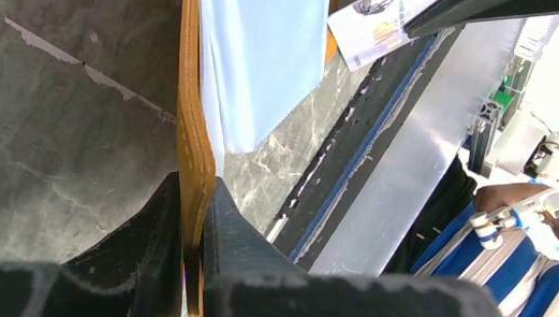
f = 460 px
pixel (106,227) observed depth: 168 millimetres
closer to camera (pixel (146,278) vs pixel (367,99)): pixel (146,278)
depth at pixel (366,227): 519 millimetres
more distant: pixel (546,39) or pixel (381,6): pixel (546,39)
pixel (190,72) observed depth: 112 millimetres
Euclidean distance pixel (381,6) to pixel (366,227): 341 millimetres
